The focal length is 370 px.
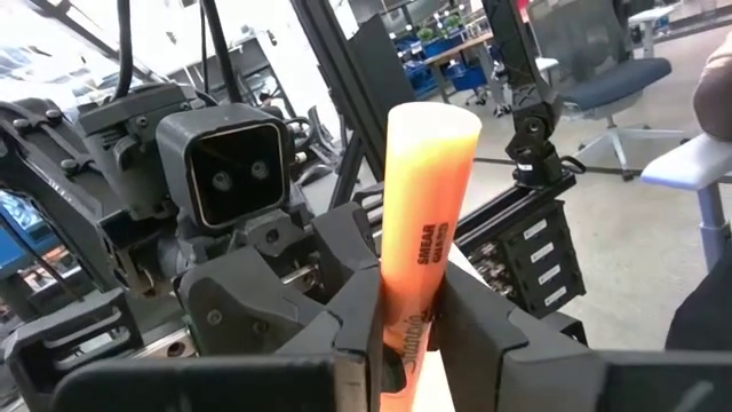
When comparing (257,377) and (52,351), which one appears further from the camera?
(52,351)

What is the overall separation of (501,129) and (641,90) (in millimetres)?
1882

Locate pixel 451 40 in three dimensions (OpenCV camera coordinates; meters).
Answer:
(1.051, -2.167, 4.725)

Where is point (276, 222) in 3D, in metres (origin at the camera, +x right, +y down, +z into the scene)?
(-0.042, 0.006, 0.167)

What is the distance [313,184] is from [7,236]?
688 millimetres

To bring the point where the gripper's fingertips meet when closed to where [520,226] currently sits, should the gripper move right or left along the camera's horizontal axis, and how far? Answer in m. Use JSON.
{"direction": "right", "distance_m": 0.220}

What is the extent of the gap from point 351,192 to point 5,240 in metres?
0.75

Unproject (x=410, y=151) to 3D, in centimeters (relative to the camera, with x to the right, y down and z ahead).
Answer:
(0.7, -1.0, 6.6)

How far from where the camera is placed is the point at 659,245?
156.6 centimetres

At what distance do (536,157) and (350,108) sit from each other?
306 millimetres

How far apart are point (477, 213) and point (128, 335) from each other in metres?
0.54

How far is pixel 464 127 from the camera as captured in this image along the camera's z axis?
6.6cm

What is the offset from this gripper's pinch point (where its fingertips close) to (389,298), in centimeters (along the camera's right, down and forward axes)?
(-0.5, 0.3, -1.9)

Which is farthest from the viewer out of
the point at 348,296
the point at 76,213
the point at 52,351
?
the point at 76,213

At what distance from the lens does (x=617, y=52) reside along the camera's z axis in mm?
2411

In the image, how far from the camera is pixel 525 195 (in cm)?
61.3

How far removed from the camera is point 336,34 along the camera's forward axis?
17.51 inches

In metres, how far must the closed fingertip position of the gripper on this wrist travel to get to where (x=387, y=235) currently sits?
0.03

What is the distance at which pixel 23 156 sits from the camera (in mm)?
288

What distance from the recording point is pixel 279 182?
0.18m

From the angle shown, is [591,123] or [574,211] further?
[591,123]

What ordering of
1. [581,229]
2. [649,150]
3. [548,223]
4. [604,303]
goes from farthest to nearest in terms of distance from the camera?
[649,150] > [581,229] > [604,303] > [548,223]

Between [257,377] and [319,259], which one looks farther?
[319,259]

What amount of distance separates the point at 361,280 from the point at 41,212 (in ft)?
1.43

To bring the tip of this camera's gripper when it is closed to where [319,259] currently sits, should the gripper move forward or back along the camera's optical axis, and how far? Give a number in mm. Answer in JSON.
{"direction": "forward", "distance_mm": 63}

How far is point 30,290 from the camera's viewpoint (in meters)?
0.76

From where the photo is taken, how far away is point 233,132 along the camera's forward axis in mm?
153
